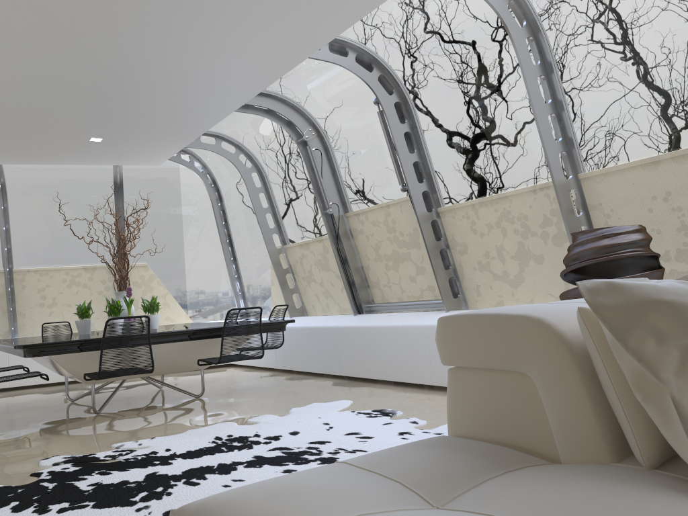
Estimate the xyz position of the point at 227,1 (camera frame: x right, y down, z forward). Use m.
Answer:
(-0.76, -1.67, 3.87)

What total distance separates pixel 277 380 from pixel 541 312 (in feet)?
19.3

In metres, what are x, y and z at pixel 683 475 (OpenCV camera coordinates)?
(0.76, 0.49, 1.33)

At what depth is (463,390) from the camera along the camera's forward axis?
6.14 feet

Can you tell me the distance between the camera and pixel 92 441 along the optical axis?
4.50 meters

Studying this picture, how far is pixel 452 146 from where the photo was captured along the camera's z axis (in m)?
5.50

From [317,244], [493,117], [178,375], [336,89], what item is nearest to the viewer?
[493,117]

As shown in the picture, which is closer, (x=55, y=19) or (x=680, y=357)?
(x=680, y=357)

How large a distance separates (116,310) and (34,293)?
350 centimetres

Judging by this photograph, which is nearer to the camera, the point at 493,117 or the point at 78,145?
the point at 493,117

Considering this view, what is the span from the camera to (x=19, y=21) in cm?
393

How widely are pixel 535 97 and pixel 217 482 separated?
341cm

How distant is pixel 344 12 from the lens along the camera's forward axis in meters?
4.14

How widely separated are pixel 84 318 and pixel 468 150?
437cm

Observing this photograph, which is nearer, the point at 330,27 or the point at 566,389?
the point at 566,389

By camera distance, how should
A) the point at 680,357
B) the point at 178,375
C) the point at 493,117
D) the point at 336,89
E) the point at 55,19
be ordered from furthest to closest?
the point at 178,375 → the point at 336,89 → the point at 493,117 → the point at 55,19 → the point at 680,357

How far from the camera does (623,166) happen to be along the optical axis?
4240 mm

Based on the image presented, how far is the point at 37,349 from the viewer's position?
4683 millimetres

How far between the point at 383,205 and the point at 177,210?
14.0 feet

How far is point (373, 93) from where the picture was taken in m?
5.56

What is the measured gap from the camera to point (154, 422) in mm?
5054

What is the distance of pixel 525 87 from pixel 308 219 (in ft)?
12.7

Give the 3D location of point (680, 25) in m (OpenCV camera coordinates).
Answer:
(2.13, -1.46, 3.76)
